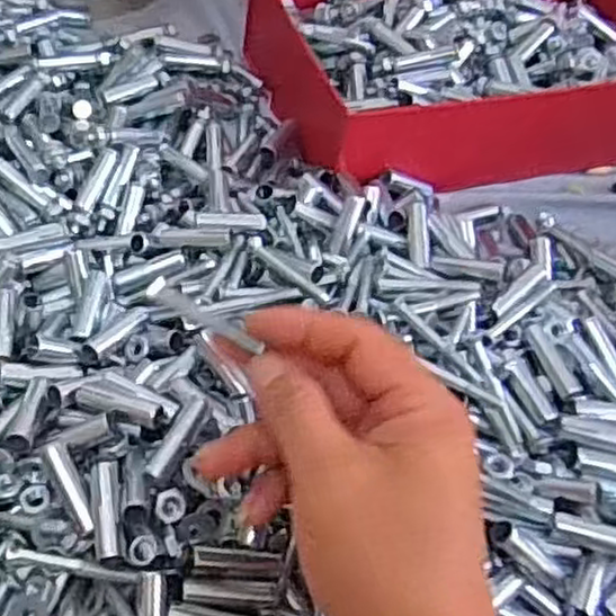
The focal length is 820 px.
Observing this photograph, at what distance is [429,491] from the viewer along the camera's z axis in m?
0.278

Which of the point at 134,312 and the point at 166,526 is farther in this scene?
the point at 134,312

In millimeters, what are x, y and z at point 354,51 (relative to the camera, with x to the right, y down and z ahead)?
(30, -173, 544)

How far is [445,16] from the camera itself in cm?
57.3

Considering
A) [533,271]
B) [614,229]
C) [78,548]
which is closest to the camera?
[78,548]

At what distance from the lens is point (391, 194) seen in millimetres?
508

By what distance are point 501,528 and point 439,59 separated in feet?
0.990

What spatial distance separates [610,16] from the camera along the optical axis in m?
0.650

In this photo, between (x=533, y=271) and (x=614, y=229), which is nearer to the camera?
(x=533, y=271)

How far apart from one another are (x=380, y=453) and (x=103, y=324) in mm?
181

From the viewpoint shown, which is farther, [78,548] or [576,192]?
[576,192]

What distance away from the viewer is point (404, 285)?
43.1 cm

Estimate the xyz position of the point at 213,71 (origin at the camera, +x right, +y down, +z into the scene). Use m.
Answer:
(-0.068, -0.171, 0.574)

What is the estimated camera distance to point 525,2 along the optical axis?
618 millimetres

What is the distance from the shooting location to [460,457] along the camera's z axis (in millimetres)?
294

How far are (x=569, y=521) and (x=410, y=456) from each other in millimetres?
139

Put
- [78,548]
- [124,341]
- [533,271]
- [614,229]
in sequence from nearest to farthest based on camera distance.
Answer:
1. [78,548]
2. [124,341]
3. [533,271]
4. [614,229]

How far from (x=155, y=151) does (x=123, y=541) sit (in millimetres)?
258

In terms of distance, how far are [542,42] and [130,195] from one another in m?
0.309

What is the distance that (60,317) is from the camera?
409mm

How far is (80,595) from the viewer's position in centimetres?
33.1

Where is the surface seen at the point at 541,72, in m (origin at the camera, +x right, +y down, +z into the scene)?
(0.158, -0.161, 0.564)

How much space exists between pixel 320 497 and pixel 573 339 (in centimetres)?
20.9
